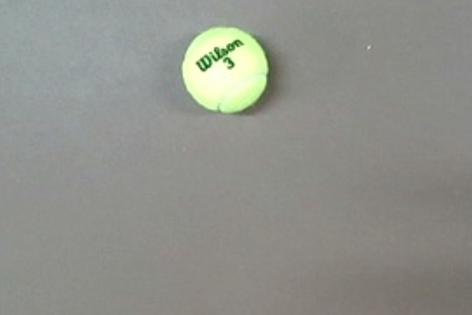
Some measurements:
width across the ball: 7 cm
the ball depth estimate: 53 cm
